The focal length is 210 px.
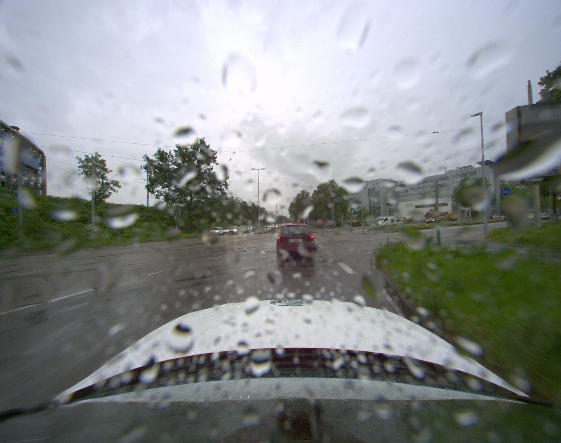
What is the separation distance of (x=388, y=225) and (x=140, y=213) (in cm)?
4570

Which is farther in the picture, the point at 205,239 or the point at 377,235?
the point at 205,239

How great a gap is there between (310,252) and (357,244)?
5.97 meters

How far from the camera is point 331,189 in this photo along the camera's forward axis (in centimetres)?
6819

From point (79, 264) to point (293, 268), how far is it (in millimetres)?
9743

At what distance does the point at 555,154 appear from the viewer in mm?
7607

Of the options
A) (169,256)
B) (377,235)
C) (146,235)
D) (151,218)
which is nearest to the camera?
(169,256)

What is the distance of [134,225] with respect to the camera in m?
33.1

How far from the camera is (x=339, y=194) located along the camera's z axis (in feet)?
221

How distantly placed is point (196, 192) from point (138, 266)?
44.2 m

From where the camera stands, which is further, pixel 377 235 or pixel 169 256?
pixel 377 235

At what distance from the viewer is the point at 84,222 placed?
27.2 metres

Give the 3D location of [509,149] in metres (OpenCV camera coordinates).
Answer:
(8.59, -2.68, 8.02)

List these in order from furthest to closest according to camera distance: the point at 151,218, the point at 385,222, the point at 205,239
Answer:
the point at 151,218 → the point at 385,222 → the point at 205,239

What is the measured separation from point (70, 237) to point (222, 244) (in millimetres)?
16691

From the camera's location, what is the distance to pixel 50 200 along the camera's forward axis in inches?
1081

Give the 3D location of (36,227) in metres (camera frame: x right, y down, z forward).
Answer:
(-23.16, 0.68, 19.57)

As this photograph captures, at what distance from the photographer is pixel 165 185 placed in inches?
1590

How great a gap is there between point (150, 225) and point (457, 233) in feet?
133

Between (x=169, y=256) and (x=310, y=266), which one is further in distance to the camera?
(x=169, y=256)

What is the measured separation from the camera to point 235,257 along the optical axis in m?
9.67

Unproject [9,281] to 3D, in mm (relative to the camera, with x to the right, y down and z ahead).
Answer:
(-8580, 1904, 6551)

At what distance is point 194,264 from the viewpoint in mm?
8391
